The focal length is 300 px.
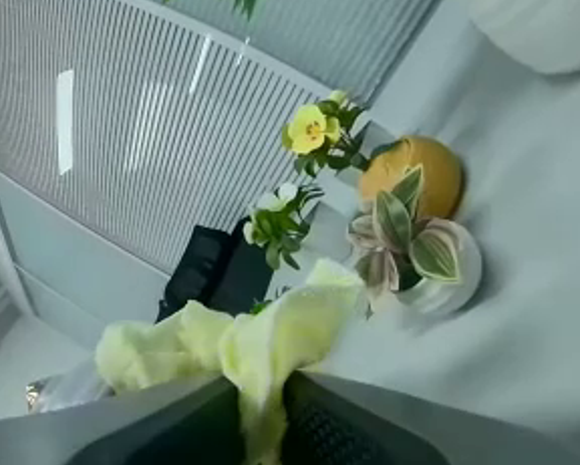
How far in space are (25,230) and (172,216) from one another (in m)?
1.386

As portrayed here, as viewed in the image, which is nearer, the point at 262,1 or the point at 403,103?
the point at 403,103

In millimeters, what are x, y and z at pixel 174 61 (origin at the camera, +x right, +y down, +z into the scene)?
(-333, -503, 776)

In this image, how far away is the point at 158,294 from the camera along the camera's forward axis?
163.9 centimetres

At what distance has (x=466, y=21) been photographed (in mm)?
372

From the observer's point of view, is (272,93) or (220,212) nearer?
(272,93)

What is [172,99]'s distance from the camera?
85.7 centimetres

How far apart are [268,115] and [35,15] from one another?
0.943 metres

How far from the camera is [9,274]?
2204 mm

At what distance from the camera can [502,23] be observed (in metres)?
0.152

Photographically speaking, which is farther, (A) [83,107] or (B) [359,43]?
(A) [83,107]

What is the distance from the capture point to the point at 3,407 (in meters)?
2.108

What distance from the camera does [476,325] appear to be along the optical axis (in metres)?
0.167

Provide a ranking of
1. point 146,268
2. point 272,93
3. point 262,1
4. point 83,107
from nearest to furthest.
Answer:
point 262,1, point 272,93, point 83,107, point 146,268

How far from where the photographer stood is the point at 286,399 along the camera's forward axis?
0.324 ft

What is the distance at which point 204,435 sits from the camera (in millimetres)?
77

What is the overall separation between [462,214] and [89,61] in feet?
3.742

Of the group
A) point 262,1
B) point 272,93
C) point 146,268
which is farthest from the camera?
point 146,268

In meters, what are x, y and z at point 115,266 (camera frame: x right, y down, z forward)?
(-0.991, 0.203, 1.571)

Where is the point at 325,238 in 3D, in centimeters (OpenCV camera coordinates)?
(4.6, 0.8, 39.8)

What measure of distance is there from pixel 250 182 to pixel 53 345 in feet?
11.179

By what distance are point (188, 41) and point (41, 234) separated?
1676mm

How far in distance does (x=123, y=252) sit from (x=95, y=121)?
0.727 metres
